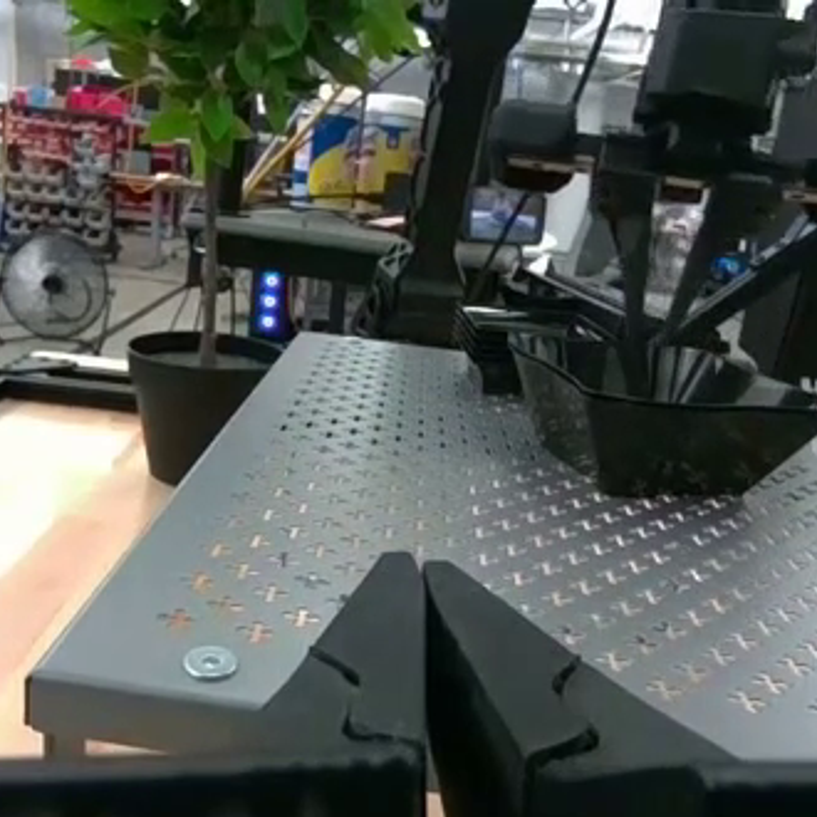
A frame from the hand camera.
Input: By how much, and which way, is the wavy-edged glossy black dish at (691, 441) off to the side of the gripper, in metres?
Output: 0.098 metres to the right
Input: Along the direction of approach, how far does the wavy-edged glossy black dish at (691, 441) lie ahead of the tips, in metres?
Output: Roughly 0.147 metres
